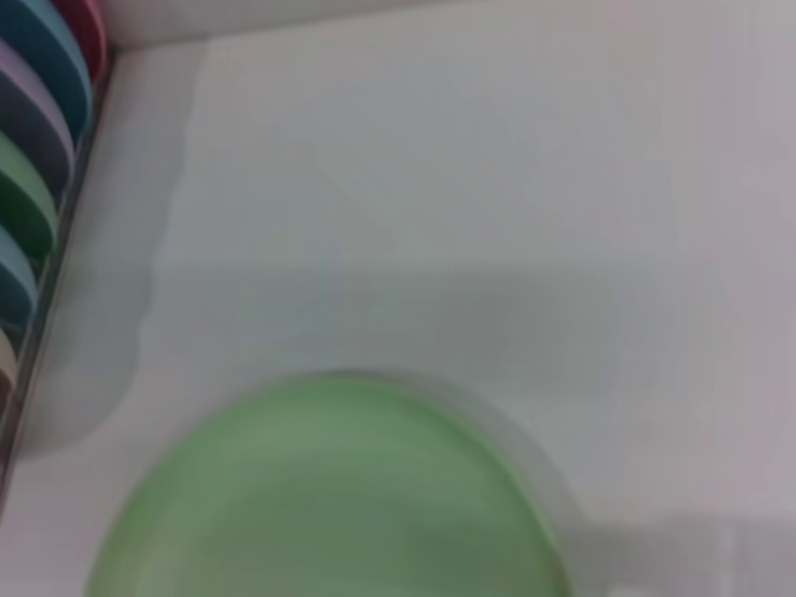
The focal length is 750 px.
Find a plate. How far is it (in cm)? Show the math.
Location: (34, 30)
Edge pixels: (36, 72), (76, 42)
Size in pixels = √((76 - 36)² + (72 - 42)²) = 50 px
Real size ≈ 2.3 cm
Distance from the camera = focal length · real size / size in pixels = 750 · 2.3 / 50 = 34.5 cm
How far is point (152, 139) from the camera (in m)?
0.450
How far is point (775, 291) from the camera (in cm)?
29.4
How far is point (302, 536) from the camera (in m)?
0.320
